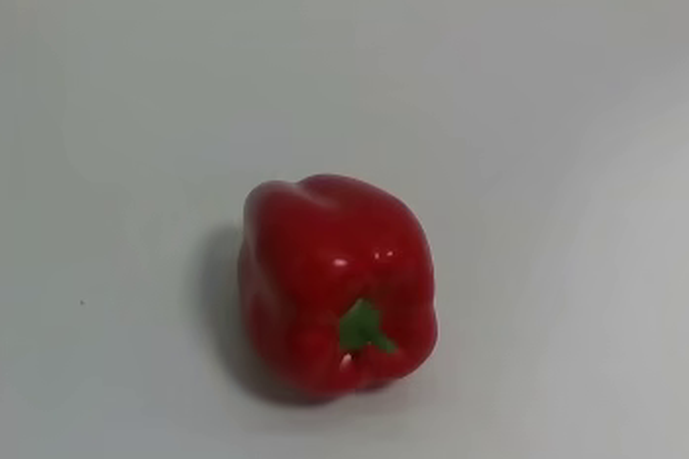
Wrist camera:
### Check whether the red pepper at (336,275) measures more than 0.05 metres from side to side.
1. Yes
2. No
1. Yes

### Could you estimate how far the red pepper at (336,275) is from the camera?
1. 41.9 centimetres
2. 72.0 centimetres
1. 41.9 centimetres

